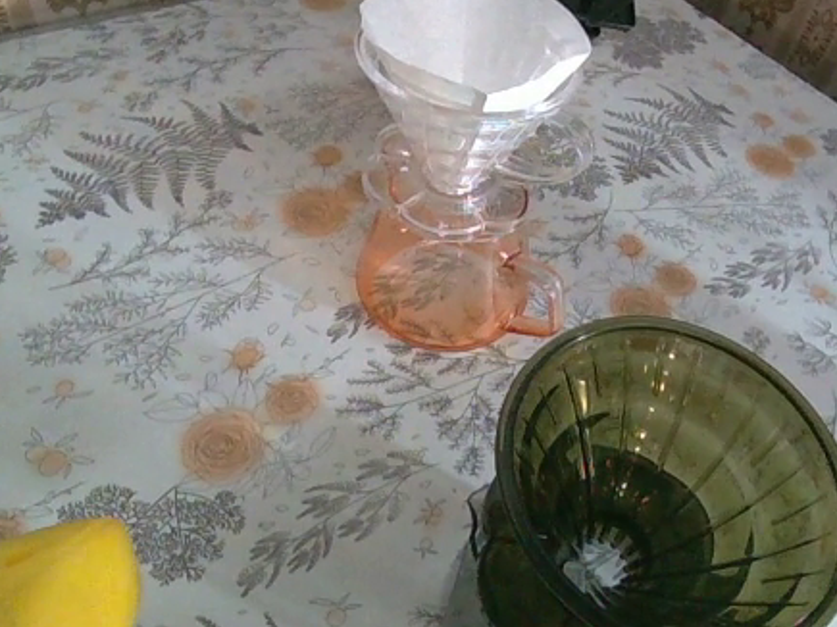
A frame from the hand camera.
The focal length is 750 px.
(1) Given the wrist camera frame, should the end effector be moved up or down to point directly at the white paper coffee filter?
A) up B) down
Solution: A) up
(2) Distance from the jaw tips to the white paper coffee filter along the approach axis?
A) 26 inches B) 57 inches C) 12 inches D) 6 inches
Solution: C) 12 inches
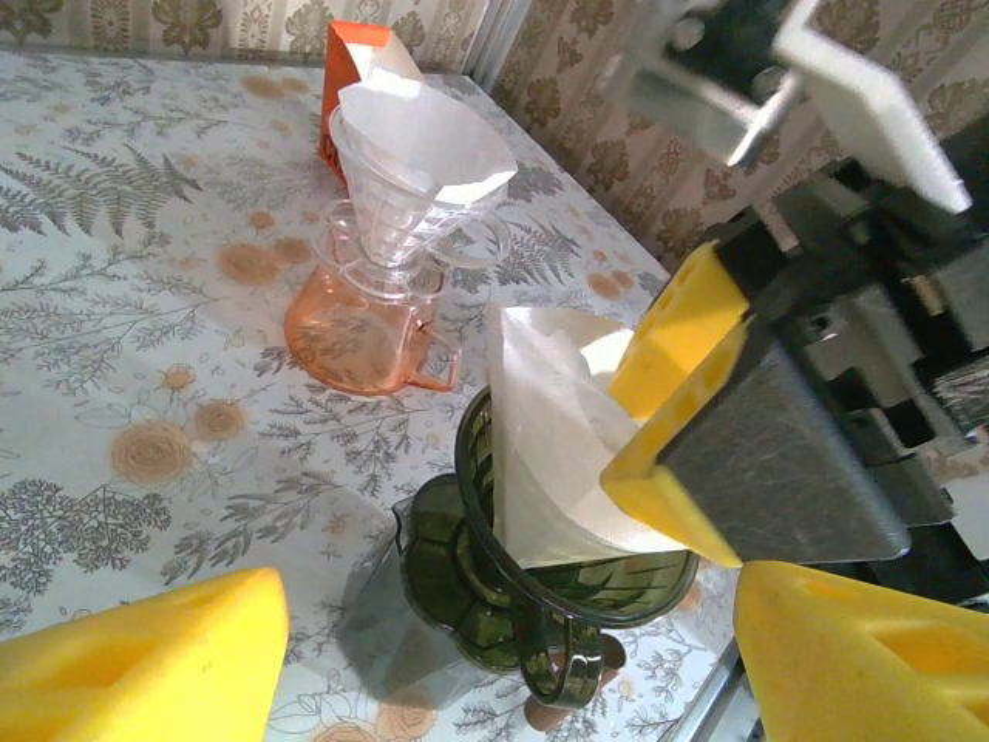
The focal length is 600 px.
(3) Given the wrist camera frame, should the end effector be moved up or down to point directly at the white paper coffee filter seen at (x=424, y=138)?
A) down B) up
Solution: B) up
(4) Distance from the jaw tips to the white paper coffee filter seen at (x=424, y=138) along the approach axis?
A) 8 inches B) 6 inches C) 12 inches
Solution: C) 12 inches
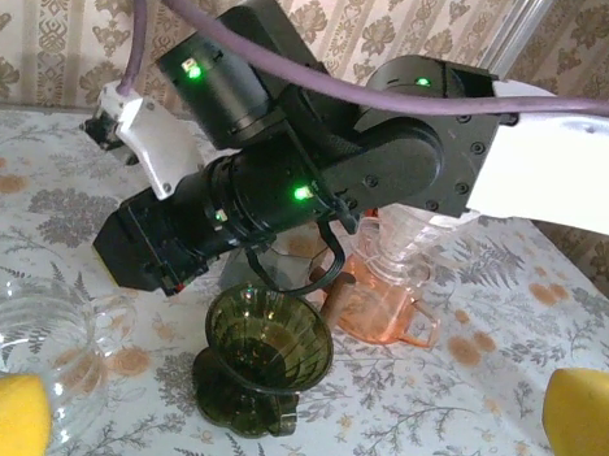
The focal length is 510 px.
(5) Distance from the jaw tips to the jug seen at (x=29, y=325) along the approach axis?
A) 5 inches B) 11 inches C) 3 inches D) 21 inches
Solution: B) 11 inches
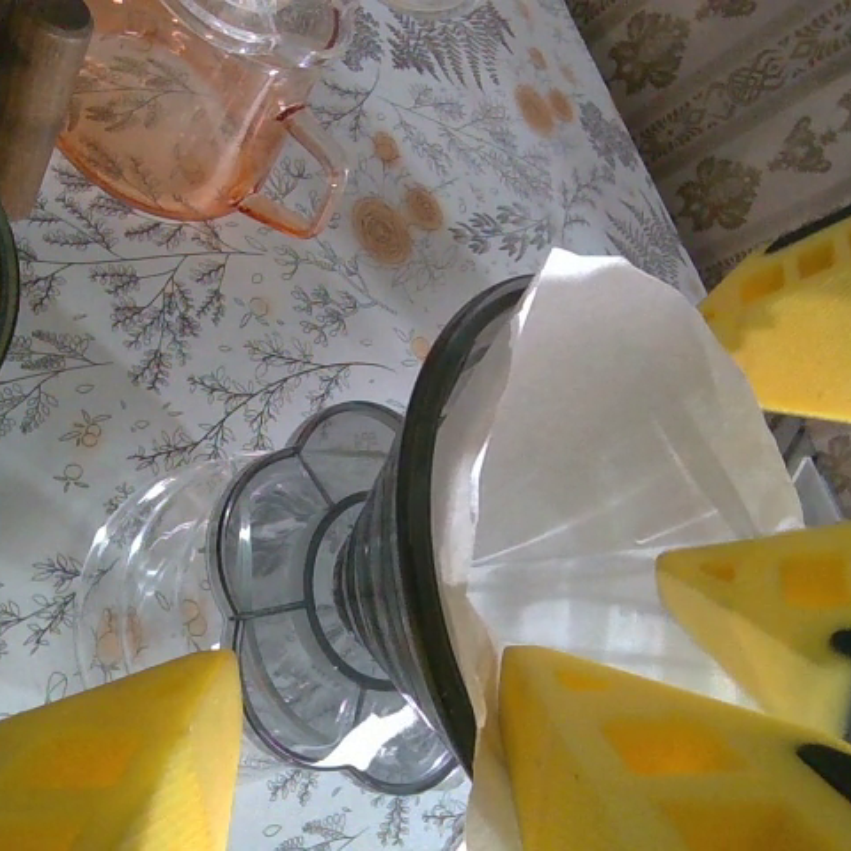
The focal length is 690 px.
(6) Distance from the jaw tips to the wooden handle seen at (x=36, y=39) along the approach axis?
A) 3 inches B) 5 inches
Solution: B) 5 inches
